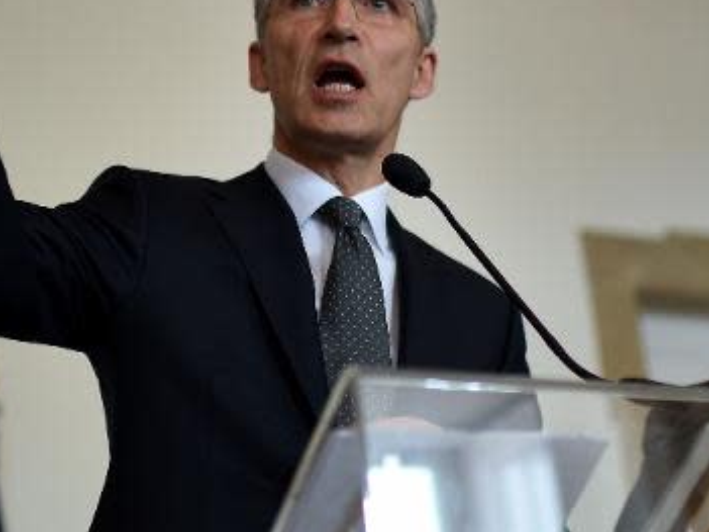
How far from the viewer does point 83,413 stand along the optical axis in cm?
434

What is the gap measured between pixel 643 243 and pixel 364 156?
301 cm

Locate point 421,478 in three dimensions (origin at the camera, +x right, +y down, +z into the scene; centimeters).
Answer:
(5, 16, 129)

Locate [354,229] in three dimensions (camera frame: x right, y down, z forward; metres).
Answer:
(0.00, -0.05, 2.27)

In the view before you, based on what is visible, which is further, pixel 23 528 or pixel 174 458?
pixel 23 528

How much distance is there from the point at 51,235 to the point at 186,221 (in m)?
0.23

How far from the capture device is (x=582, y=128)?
5462mm

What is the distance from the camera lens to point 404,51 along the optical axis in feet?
8.40

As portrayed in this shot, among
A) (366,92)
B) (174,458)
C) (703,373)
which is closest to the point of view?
(174,458)

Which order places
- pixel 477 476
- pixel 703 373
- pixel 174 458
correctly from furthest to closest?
pixel 703 373
pixel 174 458
pixel 477 476

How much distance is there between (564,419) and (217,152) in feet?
11.5

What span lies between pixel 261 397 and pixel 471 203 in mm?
3167

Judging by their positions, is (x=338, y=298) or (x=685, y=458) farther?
(x=338, y=298)

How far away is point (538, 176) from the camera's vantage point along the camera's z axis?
17.3 feet

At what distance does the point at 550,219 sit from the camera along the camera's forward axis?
5238 millimetres

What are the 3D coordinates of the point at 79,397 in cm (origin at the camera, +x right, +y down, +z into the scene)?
(-68, 32, 435)

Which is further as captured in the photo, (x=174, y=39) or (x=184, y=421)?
(x=174, y=39)

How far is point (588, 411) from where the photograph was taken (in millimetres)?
1370

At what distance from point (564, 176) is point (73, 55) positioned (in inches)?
60.5

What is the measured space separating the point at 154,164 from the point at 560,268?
4.13ft

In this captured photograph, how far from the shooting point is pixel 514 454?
134cm

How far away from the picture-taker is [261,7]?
8.71 feet

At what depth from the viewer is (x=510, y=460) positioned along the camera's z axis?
4.38 ft
